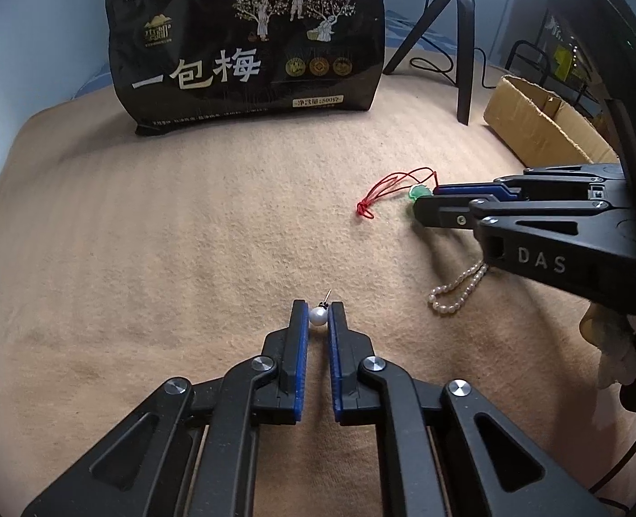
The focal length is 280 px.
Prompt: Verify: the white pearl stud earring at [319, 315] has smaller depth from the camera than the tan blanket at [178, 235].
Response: Yes

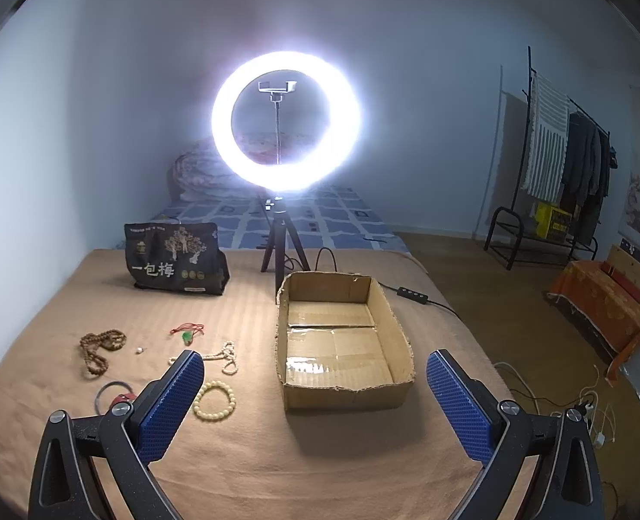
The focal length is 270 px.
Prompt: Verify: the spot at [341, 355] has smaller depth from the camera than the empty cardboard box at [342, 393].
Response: No

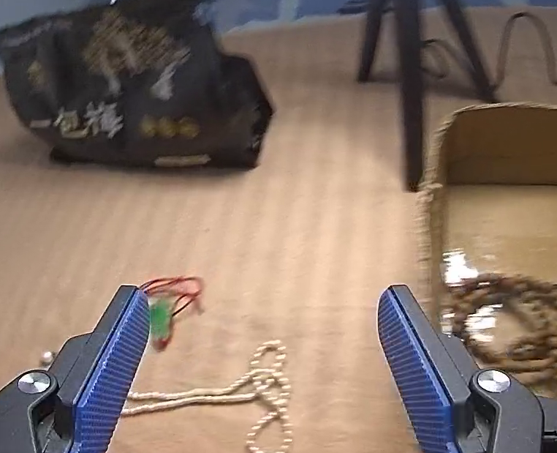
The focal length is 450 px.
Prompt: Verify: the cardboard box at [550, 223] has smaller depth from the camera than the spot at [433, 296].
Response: No

